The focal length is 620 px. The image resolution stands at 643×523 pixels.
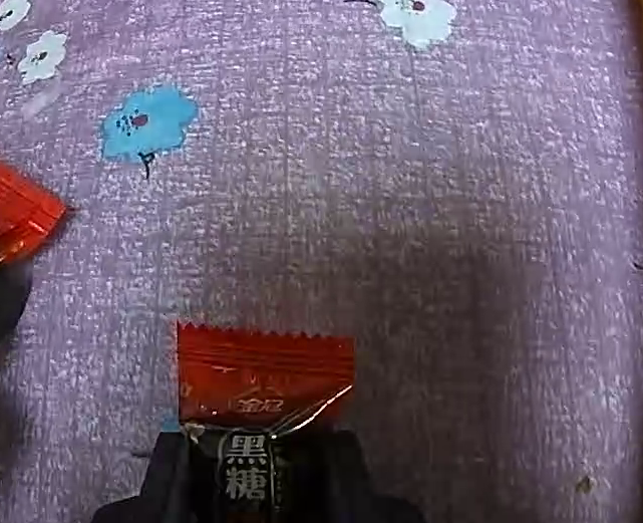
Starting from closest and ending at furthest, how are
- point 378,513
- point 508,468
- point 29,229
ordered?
point 378,513 < point 508,468 < point 29,229

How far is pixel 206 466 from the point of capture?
11.3cm

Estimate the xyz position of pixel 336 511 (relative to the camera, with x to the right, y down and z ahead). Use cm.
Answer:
(0.3, 4.2, 9.8)

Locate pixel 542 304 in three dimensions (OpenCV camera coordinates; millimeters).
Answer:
(51, 9, 135)

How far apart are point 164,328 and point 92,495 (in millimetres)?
43

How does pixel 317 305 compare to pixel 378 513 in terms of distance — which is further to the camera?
pixel 317 305

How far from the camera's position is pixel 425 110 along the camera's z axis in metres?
0.156

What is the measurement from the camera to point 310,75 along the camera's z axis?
0.163m

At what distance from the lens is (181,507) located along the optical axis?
97mm

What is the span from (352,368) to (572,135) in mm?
85

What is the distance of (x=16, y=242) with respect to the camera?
0.142 metres

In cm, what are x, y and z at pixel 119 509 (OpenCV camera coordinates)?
(-3.3, 4.1, 9.2)

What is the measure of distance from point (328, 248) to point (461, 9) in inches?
3.32

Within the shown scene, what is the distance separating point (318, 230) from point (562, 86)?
0.257 ft

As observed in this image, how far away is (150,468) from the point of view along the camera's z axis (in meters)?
0.104

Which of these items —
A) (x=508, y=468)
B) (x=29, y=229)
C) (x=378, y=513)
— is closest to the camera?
(x=378, y=513)

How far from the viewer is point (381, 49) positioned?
0.164 m

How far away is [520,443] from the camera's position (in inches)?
4.89

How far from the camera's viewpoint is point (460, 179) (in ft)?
0.485

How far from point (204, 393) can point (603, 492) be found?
3.52 inches

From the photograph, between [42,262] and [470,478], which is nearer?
[470,478]

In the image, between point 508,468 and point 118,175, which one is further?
point 118,175
